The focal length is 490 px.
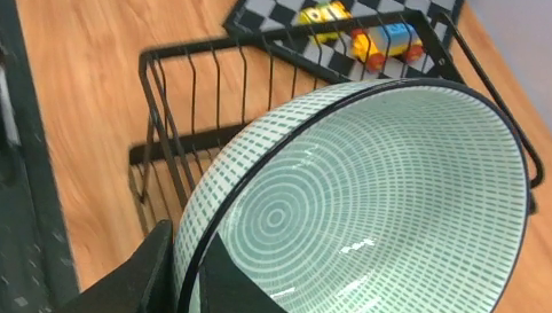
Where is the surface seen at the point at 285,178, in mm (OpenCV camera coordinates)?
(3, 7, 163)

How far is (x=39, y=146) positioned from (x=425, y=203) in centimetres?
52.2

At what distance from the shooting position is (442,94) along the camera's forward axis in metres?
0.134

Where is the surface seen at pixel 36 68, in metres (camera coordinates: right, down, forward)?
(-0.314, -0.116, 0.612)

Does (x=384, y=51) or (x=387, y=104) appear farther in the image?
(x=384, y=51)

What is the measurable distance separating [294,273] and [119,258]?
412mm

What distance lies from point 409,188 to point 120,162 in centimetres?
47.7

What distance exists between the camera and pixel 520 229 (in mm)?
161

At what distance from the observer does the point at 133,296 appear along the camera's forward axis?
8.5 centimetres

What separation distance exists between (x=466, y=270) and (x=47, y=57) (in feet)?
1.981

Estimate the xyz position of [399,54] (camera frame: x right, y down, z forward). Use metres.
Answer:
(0.175, -0.147, 0.747)

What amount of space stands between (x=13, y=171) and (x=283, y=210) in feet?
1.583

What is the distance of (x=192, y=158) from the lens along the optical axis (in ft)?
2.016

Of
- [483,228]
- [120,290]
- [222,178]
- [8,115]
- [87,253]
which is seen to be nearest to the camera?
[120,290]

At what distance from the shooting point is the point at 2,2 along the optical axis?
0.641 m

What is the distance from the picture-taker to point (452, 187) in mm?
168

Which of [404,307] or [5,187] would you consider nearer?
[404,307]

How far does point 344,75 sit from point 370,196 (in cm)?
55.7

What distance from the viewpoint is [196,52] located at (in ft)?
1.314

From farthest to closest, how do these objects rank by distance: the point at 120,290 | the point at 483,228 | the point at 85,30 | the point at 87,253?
1. the point at 85,30
2. the point at 87,253
3. the point at 483,228
4. the point at 120,290

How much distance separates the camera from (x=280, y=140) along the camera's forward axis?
11.1cm

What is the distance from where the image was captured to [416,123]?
0.153m

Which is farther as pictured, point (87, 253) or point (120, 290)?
point (87, 253)
